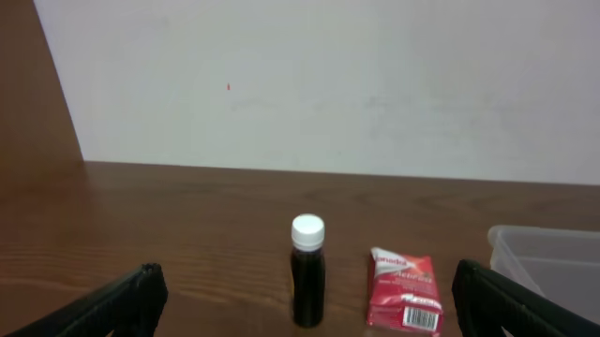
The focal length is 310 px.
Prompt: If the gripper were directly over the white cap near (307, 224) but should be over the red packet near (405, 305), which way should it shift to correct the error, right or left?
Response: right

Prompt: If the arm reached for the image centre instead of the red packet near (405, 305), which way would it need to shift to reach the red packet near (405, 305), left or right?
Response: right

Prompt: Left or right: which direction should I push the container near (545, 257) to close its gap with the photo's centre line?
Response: left

